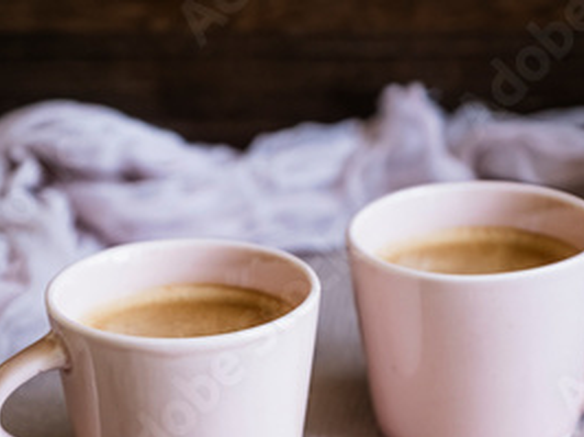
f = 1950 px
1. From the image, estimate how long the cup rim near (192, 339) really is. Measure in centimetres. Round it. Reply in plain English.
The estimate for the length of the cup rim near (192, 339) is 6 centimetres.
